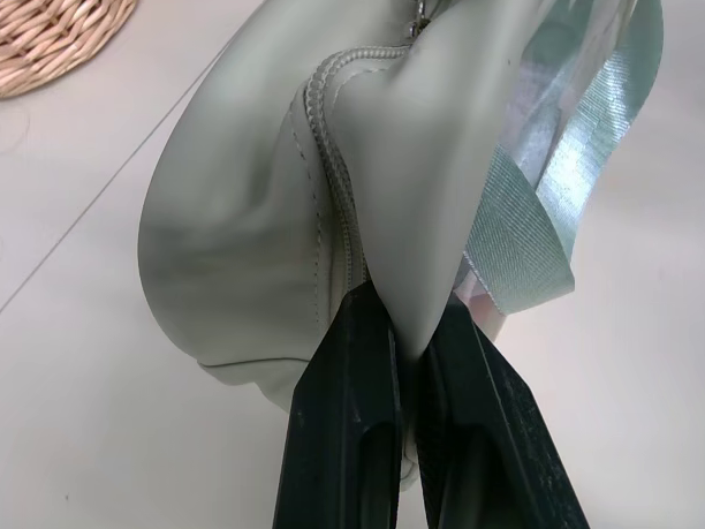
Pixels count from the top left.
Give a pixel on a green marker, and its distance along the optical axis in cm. Not in frame
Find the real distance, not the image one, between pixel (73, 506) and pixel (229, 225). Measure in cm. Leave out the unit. 19.5
